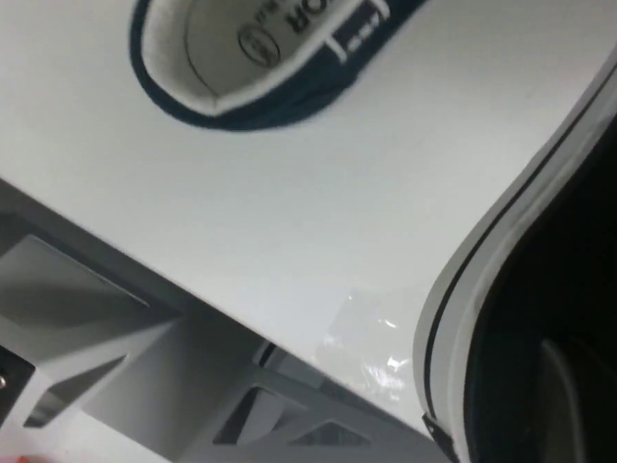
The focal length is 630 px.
### depth from camera for the surface at (270, 311)
Round it.
Around 0.28 metres.

### The surface at (263, 389) and the surface at (507, 117): distance? Round it.
Roughly 0.35 metres.

### Taking 0.2 metres as the threshold, is the surface at (124, 443) beyond it from the camera? Reply YES or NO.
YES

### How far from the surface at (613, 316) is the surface at (61, 119)? Round it.
It comes to 0.23 metres.

### Does the camera see the surface at (61, 119) at a greater distance than the surface at (235, 432)? Reply YES or NO.
NO

### Check whether the surface at (263, 389) lies at a greater depth than the surface at (507, 117). Reply YES or NO.
YES

### What's the camera depth reading for the surface at (613, 316)? Round it.
Its depth is about 0.11 metres.

